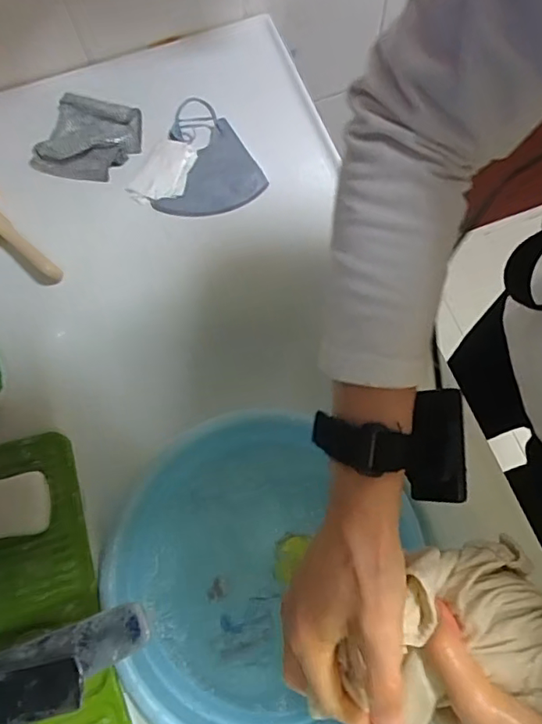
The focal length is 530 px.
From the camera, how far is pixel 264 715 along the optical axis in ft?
1.53

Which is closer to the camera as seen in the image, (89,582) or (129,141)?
(89,582)

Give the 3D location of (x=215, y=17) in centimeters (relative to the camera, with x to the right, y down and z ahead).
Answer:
(-7.5, -46.8, 72.1)

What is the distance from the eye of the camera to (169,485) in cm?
52.3

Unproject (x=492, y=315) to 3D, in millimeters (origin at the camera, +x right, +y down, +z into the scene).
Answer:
(283, -59, 676)

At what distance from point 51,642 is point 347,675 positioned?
0.19 meters

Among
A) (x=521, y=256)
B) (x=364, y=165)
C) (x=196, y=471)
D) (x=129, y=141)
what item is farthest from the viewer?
(x=129, y=141)

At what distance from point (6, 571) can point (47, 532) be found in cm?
4.4

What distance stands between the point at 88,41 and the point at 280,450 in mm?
516

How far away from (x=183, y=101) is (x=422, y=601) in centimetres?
57.4

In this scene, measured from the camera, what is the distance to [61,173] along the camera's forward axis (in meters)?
0.59

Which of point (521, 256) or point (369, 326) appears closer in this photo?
point (369, 326)

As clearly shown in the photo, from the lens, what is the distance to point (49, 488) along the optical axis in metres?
0.48

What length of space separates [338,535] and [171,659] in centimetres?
29.1

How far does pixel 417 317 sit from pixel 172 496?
1.095 feet

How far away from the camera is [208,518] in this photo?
1.749 feet

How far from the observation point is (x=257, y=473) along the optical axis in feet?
1.78

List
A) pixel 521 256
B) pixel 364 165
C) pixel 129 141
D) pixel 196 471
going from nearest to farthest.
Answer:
pixel 364 165
pixel 521 256
pixel 196 471
pixel 129 141

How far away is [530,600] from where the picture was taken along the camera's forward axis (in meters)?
0.30

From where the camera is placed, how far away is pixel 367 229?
277 millimetres

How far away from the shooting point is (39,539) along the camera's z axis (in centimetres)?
46.5

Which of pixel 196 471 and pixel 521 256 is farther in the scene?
pixel 196 471

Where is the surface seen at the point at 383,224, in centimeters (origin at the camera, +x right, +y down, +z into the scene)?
(5.8, -7.1, 27.3)
